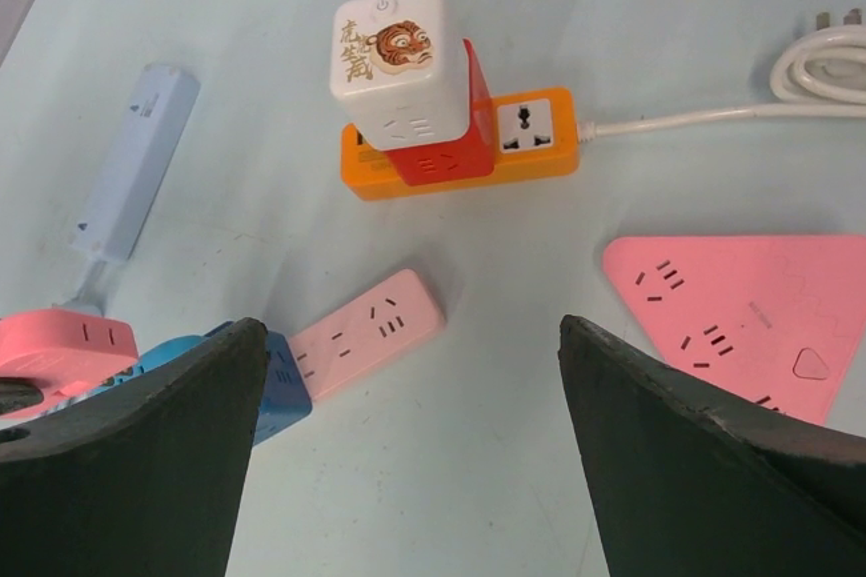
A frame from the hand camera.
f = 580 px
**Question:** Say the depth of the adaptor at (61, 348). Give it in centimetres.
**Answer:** Approximately 20.2 cm.

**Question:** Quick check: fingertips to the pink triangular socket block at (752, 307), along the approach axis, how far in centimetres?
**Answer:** About 8.8 cm along the axis.

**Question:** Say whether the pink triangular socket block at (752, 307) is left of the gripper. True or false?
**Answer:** False

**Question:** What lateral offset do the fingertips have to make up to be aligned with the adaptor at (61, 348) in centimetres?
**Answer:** Approximately 12.5 cm left.

